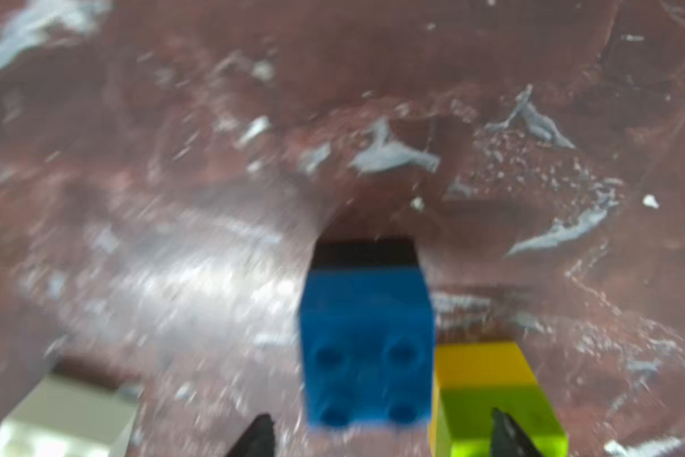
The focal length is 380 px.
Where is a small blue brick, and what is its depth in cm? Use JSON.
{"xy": [365, 309], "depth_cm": 8.9}
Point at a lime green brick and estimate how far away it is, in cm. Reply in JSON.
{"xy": [463, 422], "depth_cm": 10.8}
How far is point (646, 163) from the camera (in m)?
0.12
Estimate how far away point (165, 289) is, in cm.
12.4
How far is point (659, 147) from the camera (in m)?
0.12
